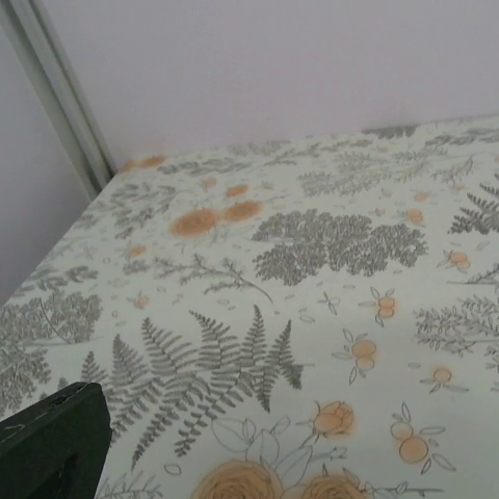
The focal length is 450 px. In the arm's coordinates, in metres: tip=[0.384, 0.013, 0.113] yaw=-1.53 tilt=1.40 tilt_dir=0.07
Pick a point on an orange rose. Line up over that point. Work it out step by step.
Orange rose: pixel (238, 480)
Spot straight below the gripper: below the image
Offset right in the image ≈ -0.050 m
Offset up in the image ≈ 0.043 m
Image right, in the arm's axes = (cos(yaw), sin(yaw)) = (cos(-1.53), sin(-1.53)) = (0.041, -0.999)
Image up, in the arm's axes = (-sin(yaw), cos(yaw)) = (0.999, 0.041)
Move = offset right × image right + offset up × image up = -0.050 × (0.041, -0.999) + 0.043 × (0.999, 0.041) = (0.041, 0.052) m
Target = tip + move = (0.384, 0.013) + (0.041, 0.052) = (0.425, 0.065) m
Length of the move = √(0.041² + 0.052²) = 0.066 m
Lined up before moving (within 0.02 m)? 0.066 ≥ 0.02, so no
